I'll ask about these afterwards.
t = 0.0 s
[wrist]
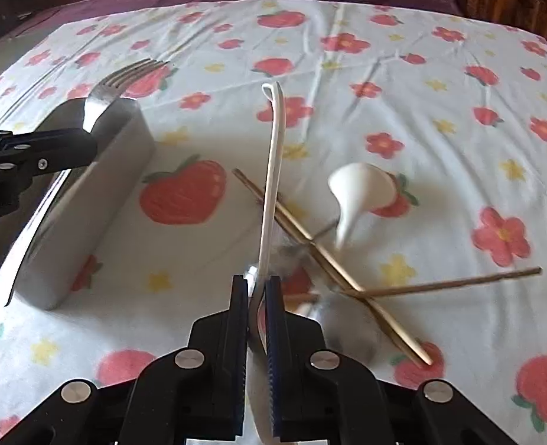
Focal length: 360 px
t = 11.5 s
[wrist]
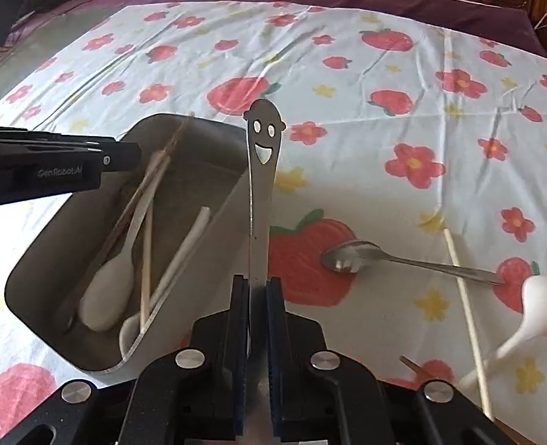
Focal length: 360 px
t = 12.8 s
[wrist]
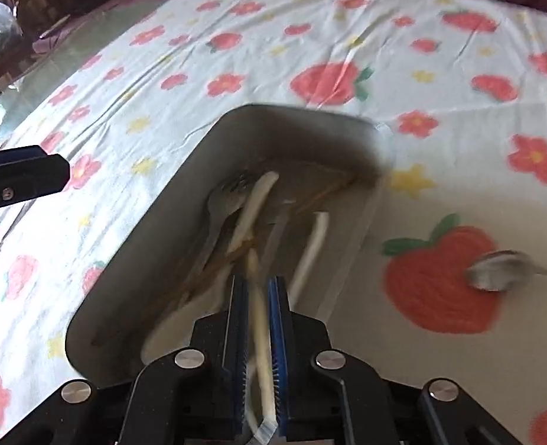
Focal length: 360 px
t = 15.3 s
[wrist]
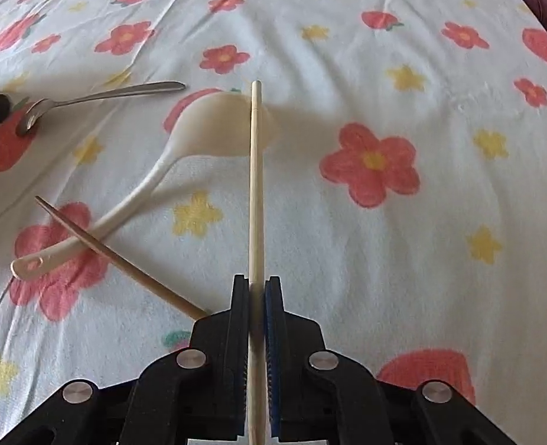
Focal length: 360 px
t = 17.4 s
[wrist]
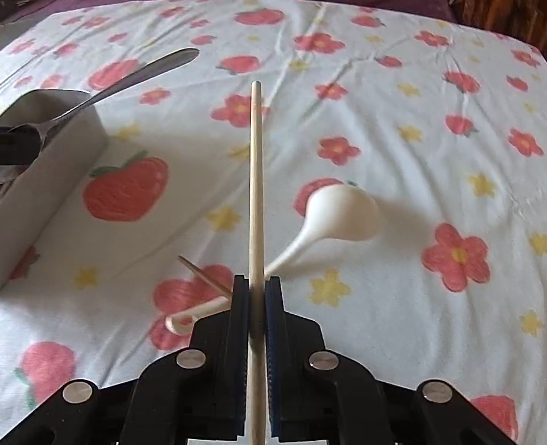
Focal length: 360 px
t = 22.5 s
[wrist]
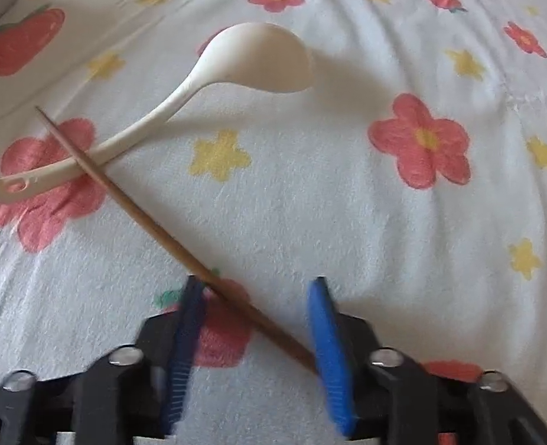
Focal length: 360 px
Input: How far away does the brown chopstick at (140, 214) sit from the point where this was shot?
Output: 139 millimetres
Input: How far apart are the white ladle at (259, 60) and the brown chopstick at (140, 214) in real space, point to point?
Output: 85 millimetres
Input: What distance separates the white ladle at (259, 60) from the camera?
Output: 153 millimetres
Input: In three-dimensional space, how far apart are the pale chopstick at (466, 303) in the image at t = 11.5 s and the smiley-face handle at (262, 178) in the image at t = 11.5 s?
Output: 184 millimetres
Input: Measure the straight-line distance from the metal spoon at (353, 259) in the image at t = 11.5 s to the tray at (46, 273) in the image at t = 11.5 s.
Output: 231 millimetres
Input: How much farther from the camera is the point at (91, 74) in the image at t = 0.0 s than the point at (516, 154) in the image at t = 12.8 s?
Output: 242 millimetres
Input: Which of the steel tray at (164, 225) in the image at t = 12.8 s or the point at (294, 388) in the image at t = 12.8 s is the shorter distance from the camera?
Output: the point at (294, 388) in the image at t = 12.8 s
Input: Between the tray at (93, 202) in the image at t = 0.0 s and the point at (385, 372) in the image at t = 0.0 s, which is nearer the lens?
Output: the point at (385, 372) in the image at t = 0.0 s
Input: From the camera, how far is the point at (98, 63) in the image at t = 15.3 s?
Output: 259 millimetres
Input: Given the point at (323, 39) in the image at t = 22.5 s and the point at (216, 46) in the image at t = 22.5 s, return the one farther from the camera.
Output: the point at (323, 39) in the image at t = 22.5 s
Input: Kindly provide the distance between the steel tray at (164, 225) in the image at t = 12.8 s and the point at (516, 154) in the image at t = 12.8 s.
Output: 271 millimetres
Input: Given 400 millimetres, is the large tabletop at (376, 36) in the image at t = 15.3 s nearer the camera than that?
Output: yep
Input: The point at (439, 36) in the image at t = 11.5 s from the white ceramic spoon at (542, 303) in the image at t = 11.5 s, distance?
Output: 445 millimetres
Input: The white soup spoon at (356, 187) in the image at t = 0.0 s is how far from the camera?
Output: 265 millimetres
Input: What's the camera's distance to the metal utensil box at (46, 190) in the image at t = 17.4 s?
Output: 262 millimetres
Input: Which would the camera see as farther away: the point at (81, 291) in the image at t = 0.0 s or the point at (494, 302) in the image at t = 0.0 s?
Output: the point at (81, 291) in the image at t = 0.0 s
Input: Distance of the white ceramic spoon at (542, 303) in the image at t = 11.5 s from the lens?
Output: 200 millimetres
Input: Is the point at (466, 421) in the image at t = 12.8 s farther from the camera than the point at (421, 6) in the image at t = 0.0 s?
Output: nope
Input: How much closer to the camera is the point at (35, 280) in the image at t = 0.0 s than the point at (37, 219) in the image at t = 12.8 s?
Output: 91 millimetres
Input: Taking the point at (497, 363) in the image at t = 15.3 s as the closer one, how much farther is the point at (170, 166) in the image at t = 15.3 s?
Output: 60 millimetres
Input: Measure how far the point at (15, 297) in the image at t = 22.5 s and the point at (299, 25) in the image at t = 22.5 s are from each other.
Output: 207 millimetres
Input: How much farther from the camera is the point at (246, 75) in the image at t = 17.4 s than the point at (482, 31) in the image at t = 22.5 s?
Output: 179 millimetres
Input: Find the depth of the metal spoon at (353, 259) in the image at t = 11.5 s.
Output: 259 millimetres
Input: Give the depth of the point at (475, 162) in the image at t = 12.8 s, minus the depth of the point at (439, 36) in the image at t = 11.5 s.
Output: -226 millimetres
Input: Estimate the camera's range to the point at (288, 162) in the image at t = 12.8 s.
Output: 280 millimetres
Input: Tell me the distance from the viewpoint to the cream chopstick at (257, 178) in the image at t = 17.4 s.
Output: 166 millimetres
